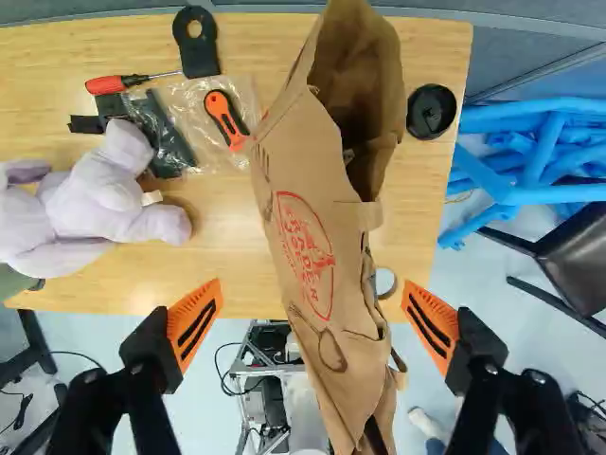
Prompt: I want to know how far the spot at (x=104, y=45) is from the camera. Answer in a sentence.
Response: I'd estimate 38.3 centimetres.

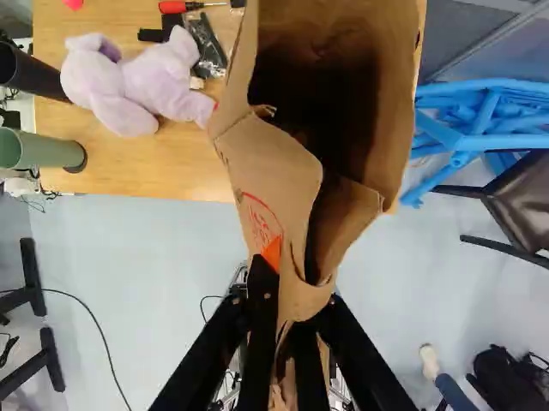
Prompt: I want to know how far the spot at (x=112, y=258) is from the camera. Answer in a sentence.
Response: I'd estimate 138.8 centimetres.

